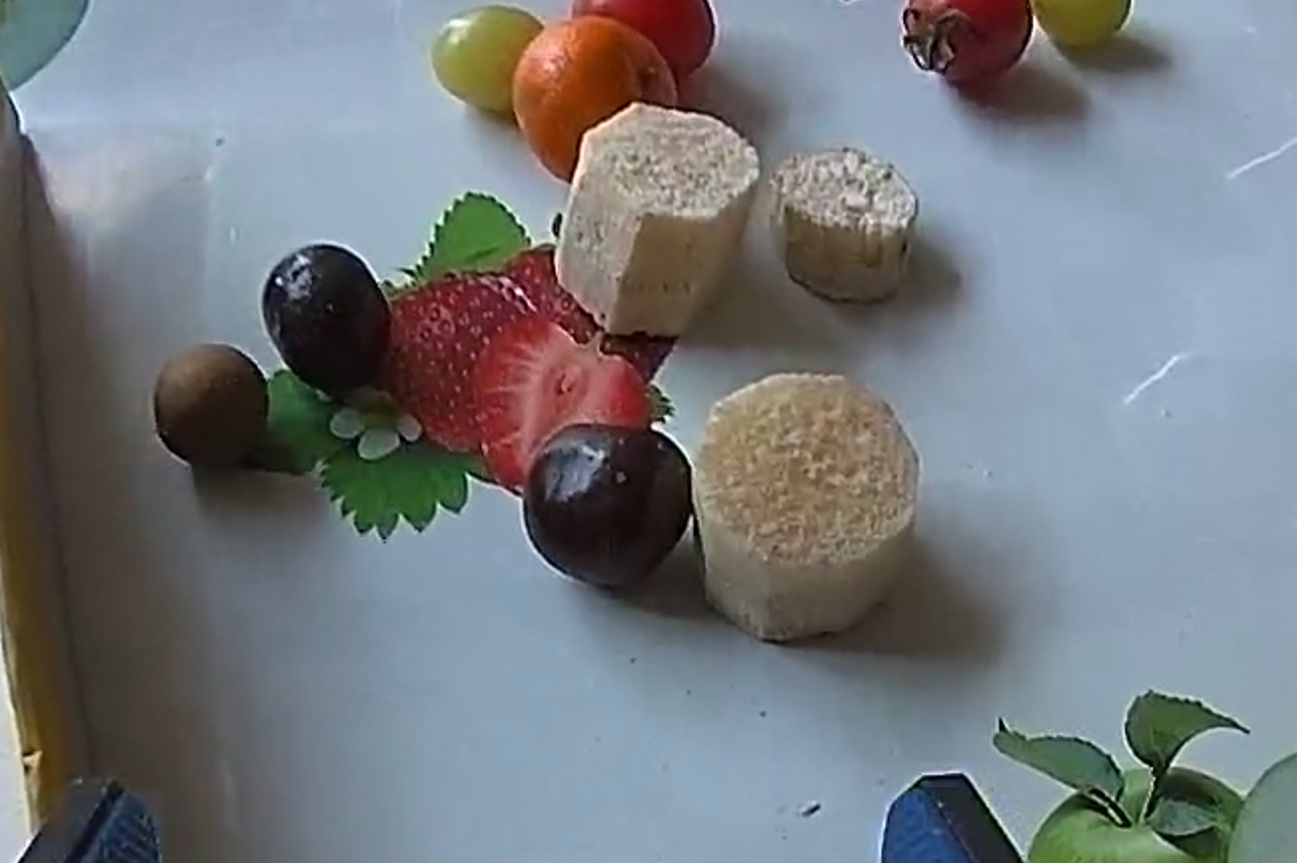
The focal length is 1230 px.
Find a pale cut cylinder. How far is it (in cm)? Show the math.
Location: (810, 506)
Endpoints: (806, 374), (806, 640)
Size in the image = 640 − 374 = 266 px
True size ≈ 4.3 cm
Distance from the camera = focal length × true size / size in the image = 1230 × 4.3 / 266 = 19.9 cm
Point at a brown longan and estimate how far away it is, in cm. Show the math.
Location: (210, 406)
Endpoints: (210, 344), (210, 472)
Size in the image = 472 − 344 = 128 px
True size ≈ 2.3 cm
Distance from the camera = focal length × true size / size in the image = 1230 × 2.3 / 128 = 22.1 cm
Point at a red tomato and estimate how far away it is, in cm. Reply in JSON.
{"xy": [644, 12], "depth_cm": 25.6}
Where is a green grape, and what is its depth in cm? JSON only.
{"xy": [484, 56], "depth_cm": 25.9}
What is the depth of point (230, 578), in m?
0.22
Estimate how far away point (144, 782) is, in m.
0.20
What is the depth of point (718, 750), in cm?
19.4
